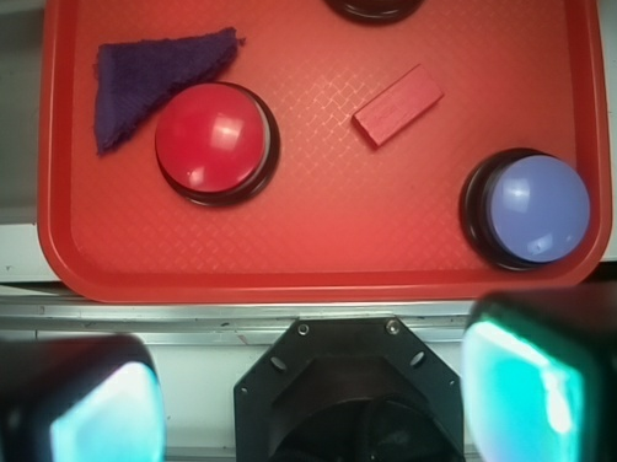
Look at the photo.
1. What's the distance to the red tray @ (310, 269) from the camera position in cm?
28.7cm or so.
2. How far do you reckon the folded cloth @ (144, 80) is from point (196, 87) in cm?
About 5.1cm.
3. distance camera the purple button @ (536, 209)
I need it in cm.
The purple button @ (536, 209) sits about 25.5cm away.
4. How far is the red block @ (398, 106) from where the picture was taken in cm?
The camera is 27.7cm from the red block @ (398, 106).
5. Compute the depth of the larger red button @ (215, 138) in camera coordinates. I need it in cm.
24.9cm, roughly.
